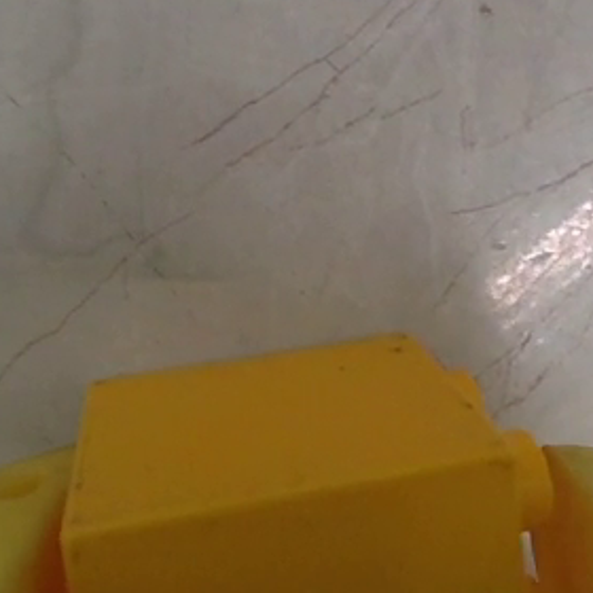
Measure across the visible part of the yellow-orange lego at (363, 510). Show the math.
Physical span ≈ 4.6 cm
Opposite edges: (64, 510), (551, 510)
Span in pixels = 551 - 64 = 487 px
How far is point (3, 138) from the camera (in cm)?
8.9
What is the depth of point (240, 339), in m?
0.098
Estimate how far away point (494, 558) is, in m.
0.073
